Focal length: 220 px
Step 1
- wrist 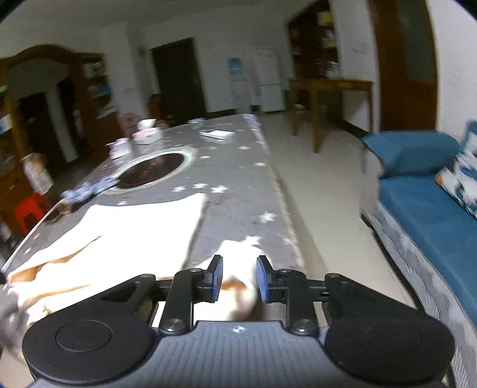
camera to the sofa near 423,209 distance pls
I'd estimate 68.5 centimetres.
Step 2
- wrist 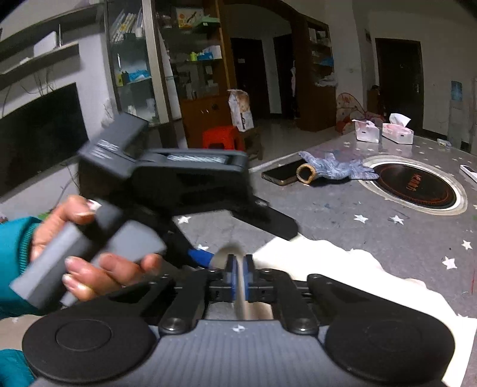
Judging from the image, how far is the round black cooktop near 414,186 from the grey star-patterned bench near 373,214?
approx 19.9 centimetres
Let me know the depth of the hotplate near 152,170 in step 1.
The hotplate near 152,170 in step 1 sits about 61.0 centimetres away.
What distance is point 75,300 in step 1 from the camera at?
Approximately 22.6 centimetres.
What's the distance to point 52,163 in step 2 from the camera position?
I'd estimate 135.7 centimetres.
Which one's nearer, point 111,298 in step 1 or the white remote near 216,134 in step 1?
Pretty sure it's point 111,298 in step 1.
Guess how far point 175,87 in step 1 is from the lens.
427.0 centimetres.
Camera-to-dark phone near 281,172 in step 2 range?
Somewhere near 47.8 centimetres.
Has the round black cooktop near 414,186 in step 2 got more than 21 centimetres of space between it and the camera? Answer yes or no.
yes
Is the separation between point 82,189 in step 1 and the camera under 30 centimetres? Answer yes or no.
no
